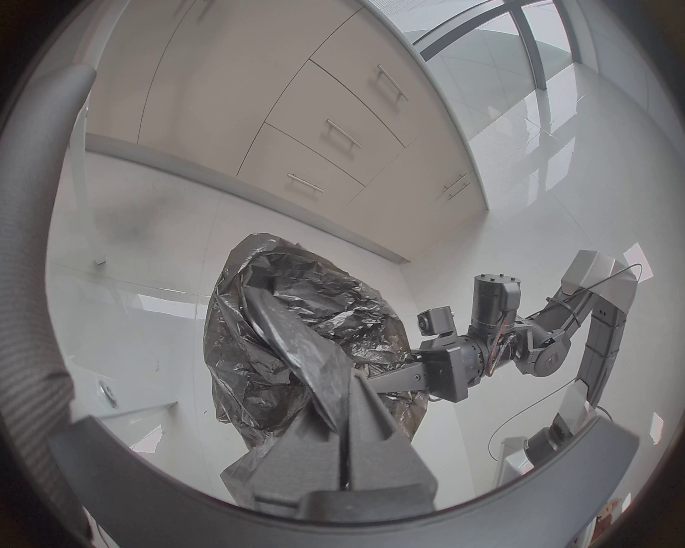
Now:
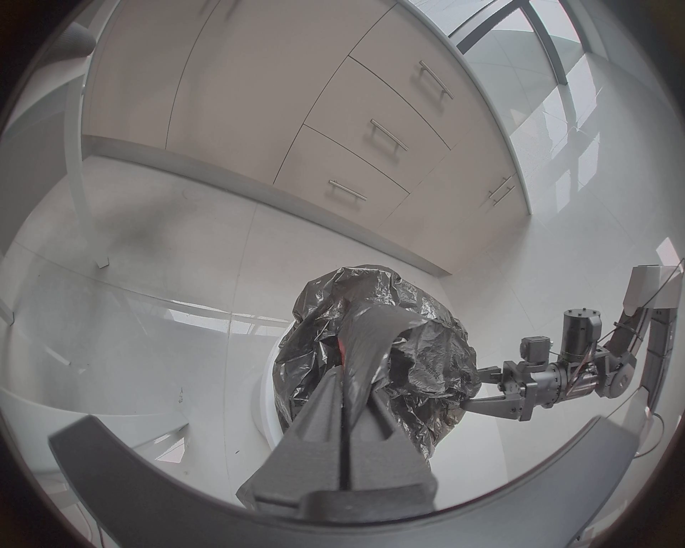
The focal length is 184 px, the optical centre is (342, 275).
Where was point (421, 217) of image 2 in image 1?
[377, 208]
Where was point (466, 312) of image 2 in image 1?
[423, 297]
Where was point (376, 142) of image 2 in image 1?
[332, 139]
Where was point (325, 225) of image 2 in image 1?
[287, 214]
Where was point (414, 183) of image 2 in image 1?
[369, 177]
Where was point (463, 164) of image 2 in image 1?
[417, 161]
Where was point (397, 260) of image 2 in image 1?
[357, 247]
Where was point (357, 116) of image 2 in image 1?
[315, 116]
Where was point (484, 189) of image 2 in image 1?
[439, 184]
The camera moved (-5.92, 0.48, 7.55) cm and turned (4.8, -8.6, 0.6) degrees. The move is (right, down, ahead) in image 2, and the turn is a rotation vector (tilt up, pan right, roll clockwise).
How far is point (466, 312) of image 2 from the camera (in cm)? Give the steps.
Same point in image 1: (423, 297)
Lens distortion: too large to triangulate
Depth by eye ≈ 106.8 cm
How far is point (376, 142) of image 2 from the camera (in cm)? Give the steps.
Same point in image 1: (332, 139)
Lens distortion: too large to triangulate
Depth by eye ≈ 49.0 cm
